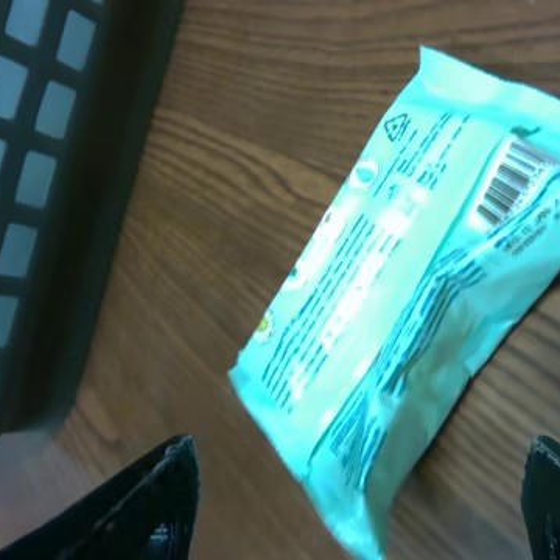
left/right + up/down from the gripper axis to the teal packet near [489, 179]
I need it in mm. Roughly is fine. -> right by 33, then up by 41
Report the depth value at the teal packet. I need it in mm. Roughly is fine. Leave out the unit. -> 128
